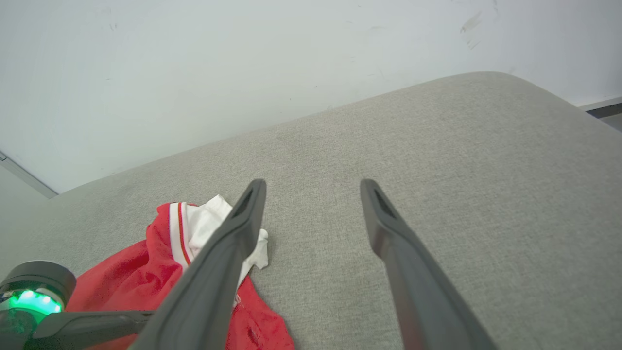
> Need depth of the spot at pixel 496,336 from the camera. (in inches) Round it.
6 in.
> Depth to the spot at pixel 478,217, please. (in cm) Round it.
20 cm.
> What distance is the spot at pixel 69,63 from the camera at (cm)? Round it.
55 cm.
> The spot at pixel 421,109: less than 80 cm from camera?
Yep.
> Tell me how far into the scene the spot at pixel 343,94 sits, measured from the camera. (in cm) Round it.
61 cm.
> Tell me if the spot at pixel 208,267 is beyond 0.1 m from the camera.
Nope.
